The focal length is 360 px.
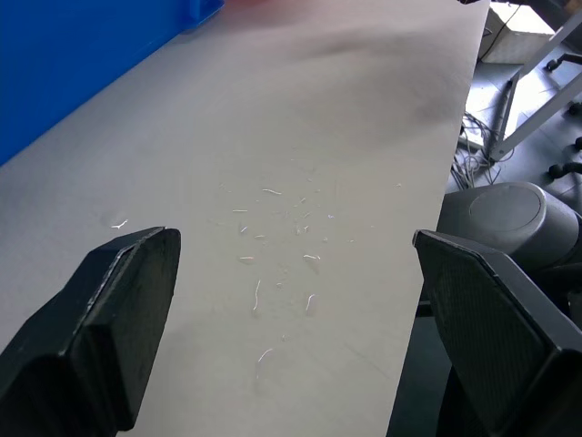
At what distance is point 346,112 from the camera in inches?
10.04

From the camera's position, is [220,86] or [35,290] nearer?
[35,290]

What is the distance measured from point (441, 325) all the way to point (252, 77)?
21.8 centimetres

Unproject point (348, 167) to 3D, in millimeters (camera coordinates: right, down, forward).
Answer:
(38, -33, 224)

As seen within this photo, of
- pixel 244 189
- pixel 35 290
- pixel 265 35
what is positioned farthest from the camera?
pixel 265 35

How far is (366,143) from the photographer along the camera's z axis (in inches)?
9.48

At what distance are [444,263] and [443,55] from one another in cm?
33.1

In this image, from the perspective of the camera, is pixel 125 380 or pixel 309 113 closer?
pixel 125 380

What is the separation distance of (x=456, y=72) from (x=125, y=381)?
36.5 centimetres

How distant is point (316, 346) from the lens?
155 mm

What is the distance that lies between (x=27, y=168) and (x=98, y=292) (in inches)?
5.88

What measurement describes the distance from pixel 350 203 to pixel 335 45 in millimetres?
170

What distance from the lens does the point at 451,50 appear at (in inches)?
13.96

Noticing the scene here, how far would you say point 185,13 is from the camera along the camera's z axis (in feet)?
0.74

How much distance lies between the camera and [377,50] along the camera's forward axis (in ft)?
1.04

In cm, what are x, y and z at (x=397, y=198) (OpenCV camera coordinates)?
(6.7, -1.3, 21.8)

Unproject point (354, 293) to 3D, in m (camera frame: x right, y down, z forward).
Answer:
(0.032, 0.036, 0.173)

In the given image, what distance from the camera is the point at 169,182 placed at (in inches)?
7.29

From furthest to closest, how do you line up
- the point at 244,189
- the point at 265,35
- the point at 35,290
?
the point at 265,35, the point at 244,189, the point at 35,290

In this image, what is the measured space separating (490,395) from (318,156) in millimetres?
174

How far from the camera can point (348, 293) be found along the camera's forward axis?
0.17 metres

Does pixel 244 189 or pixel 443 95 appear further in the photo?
pixel 443 95

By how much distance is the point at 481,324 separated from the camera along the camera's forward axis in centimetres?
6.8
